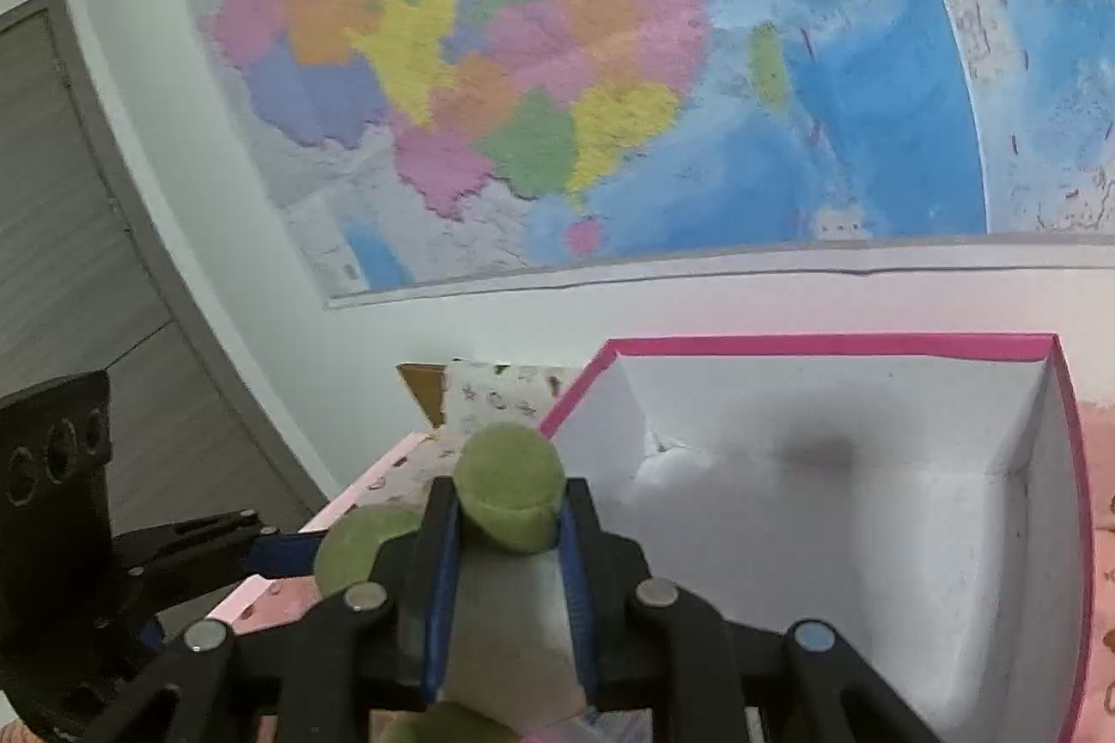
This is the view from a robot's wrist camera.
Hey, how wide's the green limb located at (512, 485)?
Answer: The green limb located at (512, 485): about 25 mm.
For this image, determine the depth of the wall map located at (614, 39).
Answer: 265 mm.
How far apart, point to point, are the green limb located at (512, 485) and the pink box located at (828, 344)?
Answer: 227 mm
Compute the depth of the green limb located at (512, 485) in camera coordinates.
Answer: The green limb located at (512, 485) sits about 111 mm away.
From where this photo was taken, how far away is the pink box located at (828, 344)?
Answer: Looks like 251 mm.
